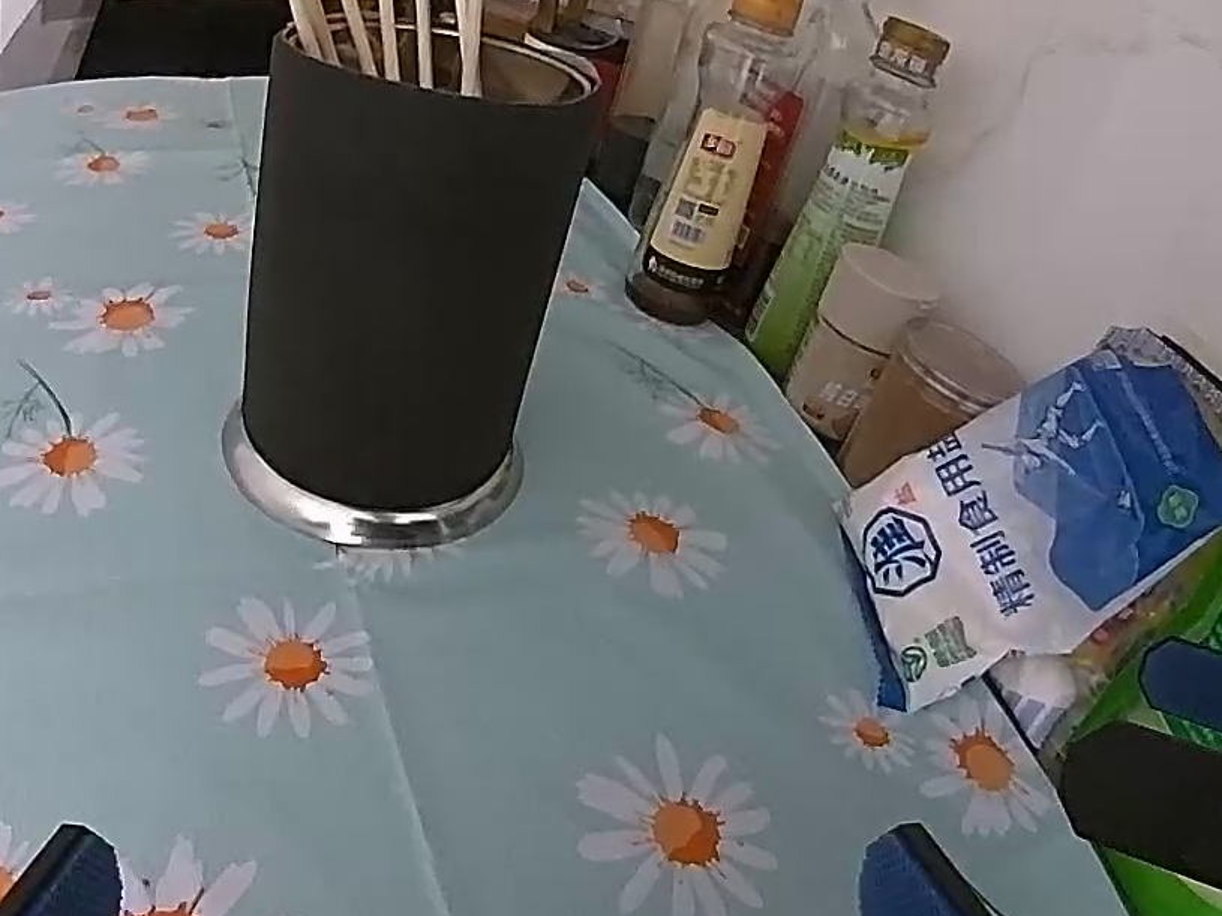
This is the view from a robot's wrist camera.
> Sharing only one half of the picture, left or right, which half would mostly show the black utensil holder near [410, 281]?
left
> Pulling the blue-white salt bag near [1047, 520] to centre it in the picture: is the leading edge its left or right side?
left
